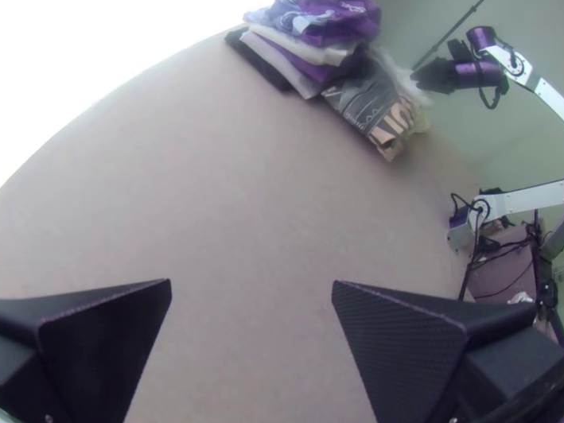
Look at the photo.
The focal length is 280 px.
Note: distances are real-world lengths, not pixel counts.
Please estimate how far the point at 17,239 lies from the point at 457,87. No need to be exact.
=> 31 in
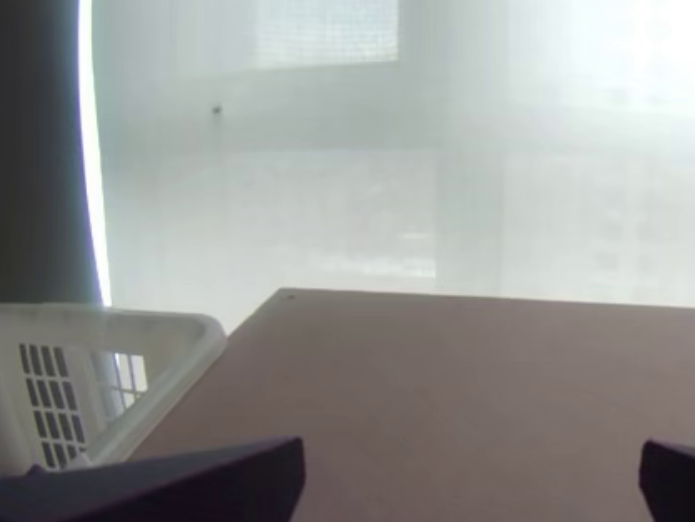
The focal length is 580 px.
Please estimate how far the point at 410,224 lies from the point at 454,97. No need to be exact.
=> 6 in
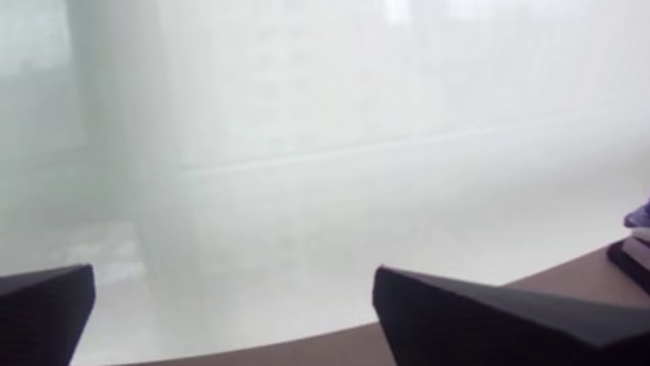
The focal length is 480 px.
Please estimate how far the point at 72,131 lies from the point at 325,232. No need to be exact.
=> 16 in
